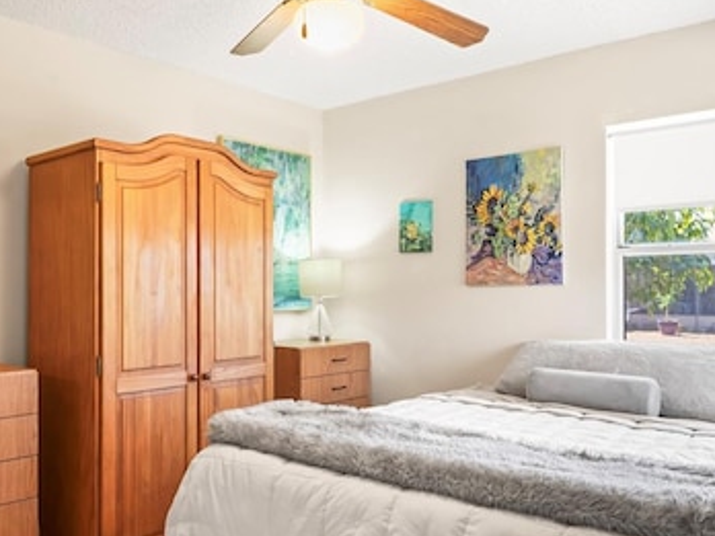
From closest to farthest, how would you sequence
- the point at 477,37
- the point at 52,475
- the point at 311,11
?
the point at 311,11, the point at 477,37, the point at 52,475

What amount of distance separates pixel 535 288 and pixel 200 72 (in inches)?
89.3

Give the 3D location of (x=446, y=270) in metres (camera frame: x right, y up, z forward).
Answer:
(0.53, -0.01, 4.07)

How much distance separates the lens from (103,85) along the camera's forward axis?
343cm

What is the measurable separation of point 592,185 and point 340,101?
1791mm

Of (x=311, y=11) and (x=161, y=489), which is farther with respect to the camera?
(x=161, y=489)

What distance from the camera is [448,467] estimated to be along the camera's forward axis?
1.65 metres

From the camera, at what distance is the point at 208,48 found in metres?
3.46

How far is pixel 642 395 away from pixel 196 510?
1853 millimetres

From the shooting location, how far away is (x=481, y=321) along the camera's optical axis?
12.8 feet

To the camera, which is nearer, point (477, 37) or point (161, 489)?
point (477, 37)

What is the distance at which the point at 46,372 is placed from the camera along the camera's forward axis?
2970 millimetres

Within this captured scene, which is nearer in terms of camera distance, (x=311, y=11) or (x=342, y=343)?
(x=311, y=11)

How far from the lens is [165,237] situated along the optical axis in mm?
2993

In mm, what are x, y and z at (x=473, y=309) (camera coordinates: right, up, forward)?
(671, -242, 3945)

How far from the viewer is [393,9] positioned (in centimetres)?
226

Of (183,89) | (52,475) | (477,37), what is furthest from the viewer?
(183,89)

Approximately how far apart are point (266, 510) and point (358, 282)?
270 centimetres

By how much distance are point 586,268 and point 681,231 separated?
1.56ft

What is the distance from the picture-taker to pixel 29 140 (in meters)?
3.15

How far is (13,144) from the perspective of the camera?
309cm

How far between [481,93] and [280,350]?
6.23 feet

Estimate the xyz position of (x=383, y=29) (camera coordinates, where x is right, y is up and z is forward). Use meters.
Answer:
(0.12, 1.15, 3.27)
